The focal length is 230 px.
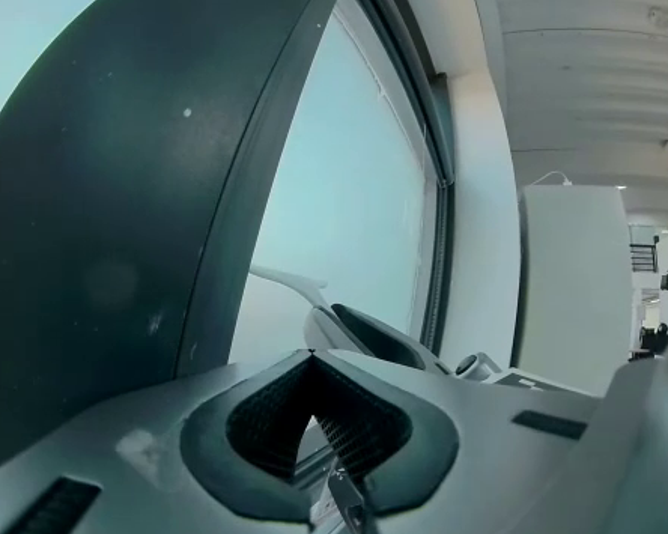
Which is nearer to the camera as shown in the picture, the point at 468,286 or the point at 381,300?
the point at 381,300

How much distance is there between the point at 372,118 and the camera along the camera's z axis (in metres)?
0.442

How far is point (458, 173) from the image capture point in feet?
2.925

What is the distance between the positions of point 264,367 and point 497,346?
89.6 cm

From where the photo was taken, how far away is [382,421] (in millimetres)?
71

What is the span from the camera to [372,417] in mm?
74

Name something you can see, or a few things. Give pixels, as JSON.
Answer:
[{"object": "squeegee", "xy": [280, 286]}]

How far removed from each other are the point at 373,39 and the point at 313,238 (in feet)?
1.418

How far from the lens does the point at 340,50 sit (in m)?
0.324

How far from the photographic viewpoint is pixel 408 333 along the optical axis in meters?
0.797

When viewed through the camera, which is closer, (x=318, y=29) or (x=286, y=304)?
(x=318, y=29)

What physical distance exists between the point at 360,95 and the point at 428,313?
27.68 inches

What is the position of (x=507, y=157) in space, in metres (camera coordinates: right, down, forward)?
(0.742, -0.433, 0.782)

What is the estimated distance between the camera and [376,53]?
37.3 centimetres

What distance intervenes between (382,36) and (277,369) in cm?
54.3

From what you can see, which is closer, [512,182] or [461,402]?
[461,402]

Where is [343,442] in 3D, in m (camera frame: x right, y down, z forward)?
(0.006, 0.079, 0.091)

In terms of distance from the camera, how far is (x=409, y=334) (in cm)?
79.4
